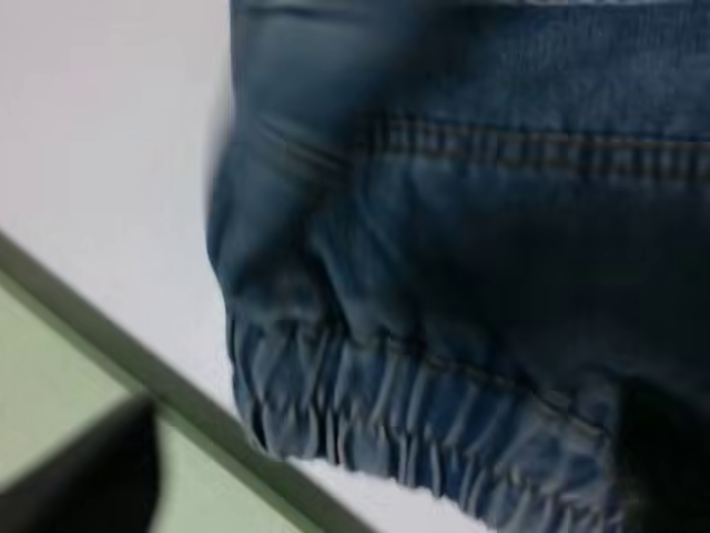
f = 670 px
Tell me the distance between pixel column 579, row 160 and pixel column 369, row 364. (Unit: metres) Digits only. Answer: 0.078
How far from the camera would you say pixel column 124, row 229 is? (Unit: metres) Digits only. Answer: 0.246
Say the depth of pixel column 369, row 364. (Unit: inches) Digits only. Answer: 7.4
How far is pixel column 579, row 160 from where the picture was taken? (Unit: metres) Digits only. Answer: 0.177
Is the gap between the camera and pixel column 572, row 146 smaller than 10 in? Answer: yes
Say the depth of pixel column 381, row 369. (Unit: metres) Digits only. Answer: 0.187
